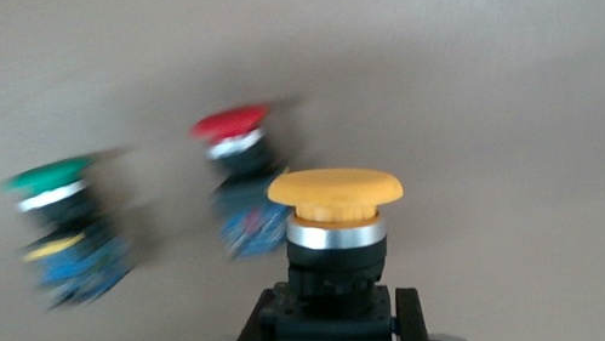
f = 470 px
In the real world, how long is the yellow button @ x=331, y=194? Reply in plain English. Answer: I'd put the yellow button @ x=331, y=194 at 4.0 cm.
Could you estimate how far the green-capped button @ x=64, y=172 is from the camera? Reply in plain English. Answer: The depth is 26.0 cm.
